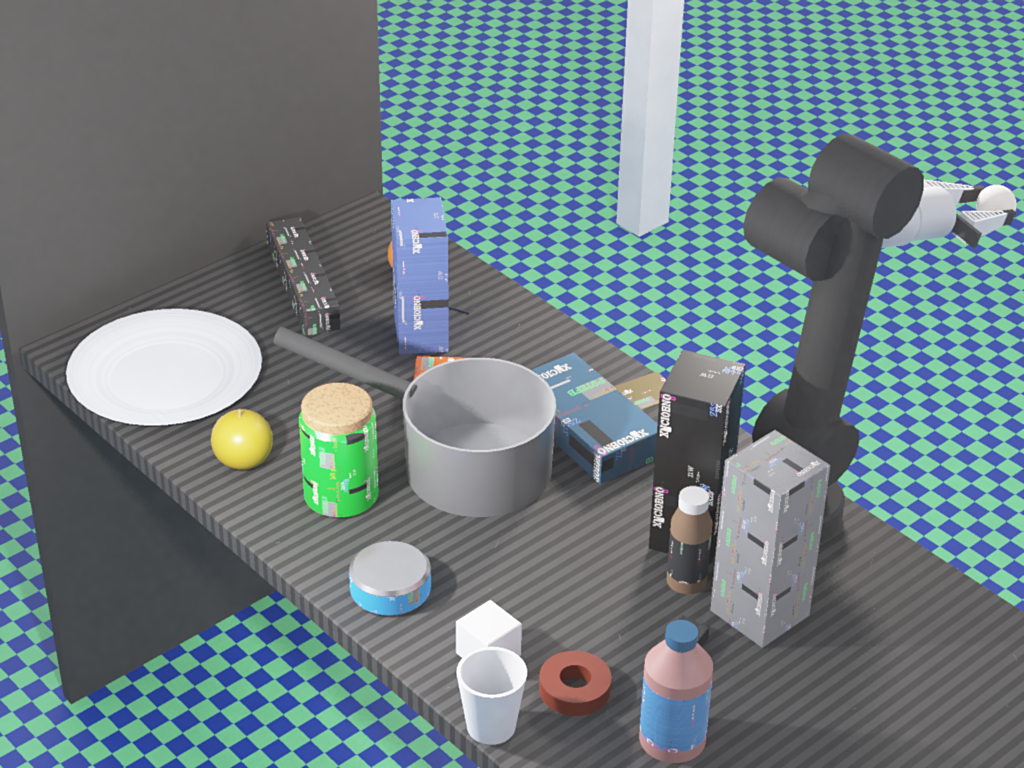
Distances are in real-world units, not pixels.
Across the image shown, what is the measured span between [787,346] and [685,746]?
1.68 m

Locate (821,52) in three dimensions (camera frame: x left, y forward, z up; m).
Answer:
(-0.671, 4.408, 0.719)

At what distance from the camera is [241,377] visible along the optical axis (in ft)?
7.93

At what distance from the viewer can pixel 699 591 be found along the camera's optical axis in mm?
2154

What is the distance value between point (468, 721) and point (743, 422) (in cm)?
149.3

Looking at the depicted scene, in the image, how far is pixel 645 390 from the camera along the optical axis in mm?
2430

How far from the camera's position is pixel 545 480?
7.463 ft

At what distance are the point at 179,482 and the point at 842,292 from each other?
77.2 cm

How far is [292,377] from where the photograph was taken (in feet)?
8.01

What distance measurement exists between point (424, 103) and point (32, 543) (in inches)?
58.13

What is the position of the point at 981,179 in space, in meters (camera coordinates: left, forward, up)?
(-0.924, 3.999, 0.403)

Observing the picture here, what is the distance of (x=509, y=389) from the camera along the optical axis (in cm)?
233.3

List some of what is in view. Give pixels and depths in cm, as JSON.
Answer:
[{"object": "bottle", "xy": [676, 695], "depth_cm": 190.7}, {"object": "block", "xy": [488, 630], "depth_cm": 203.8}]

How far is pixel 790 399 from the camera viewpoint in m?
2.15

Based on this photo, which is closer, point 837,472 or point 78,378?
point 837,472

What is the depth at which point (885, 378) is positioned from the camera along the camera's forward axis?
3.48 meters

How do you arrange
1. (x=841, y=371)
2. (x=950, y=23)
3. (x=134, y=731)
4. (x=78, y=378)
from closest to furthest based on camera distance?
(x=841, y=371) → (x=78, y=378) → (x=134, y=731) → (x=950, y=23)
